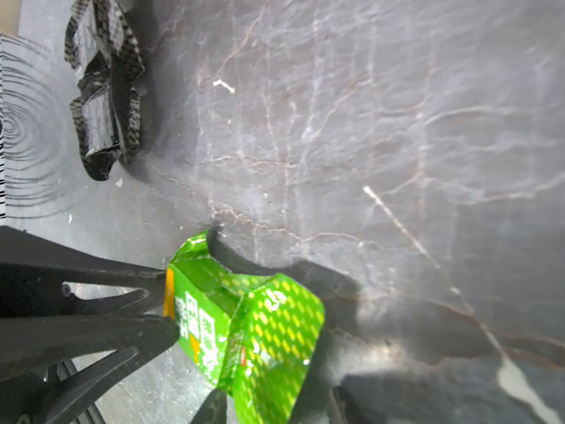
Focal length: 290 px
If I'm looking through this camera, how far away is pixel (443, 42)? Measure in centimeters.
~7.6 cm
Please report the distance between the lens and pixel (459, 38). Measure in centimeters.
~7.3 cm
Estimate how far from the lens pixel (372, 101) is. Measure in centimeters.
~8.7 cm
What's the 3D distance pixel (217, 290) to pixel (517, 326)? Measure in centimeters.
~9.1 cm
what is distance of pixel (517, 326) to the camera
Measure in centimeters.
~6.5 cm
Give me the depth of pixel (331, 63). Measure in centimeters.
~9.5 cm
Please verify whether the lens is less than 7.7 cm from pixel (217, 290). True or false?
false
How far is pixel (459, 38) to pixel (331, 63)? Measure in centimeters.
~3.5 cm
